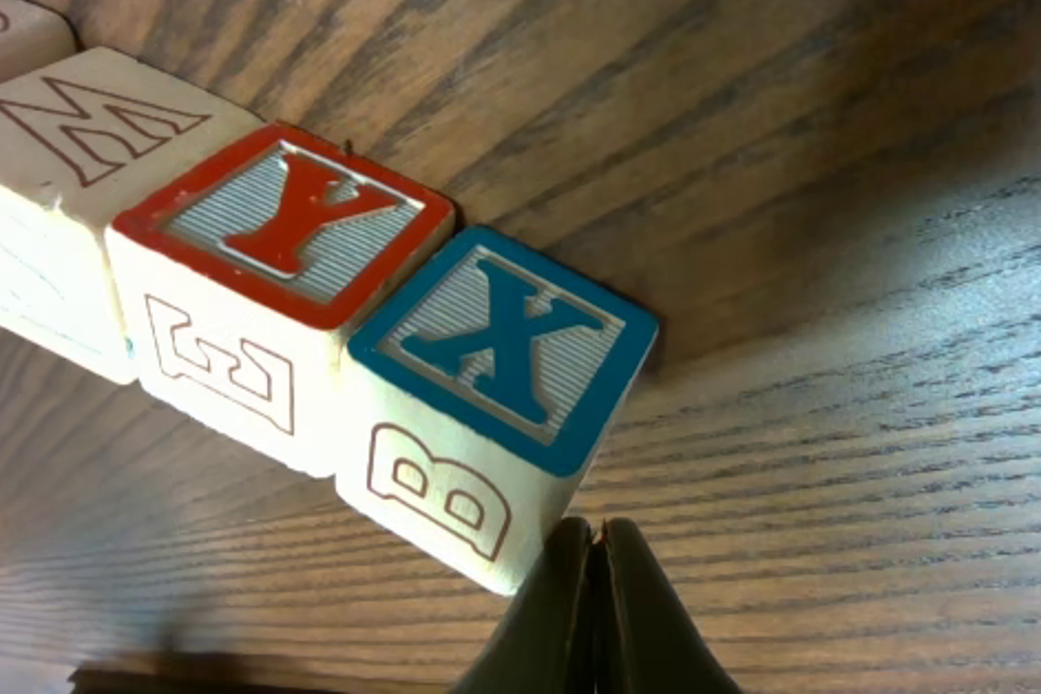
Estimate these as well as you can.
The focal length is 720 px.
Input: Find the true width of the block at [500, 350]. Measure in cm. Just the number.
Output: 2.9
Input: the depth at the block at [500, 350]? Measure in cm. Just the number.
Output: 8.5
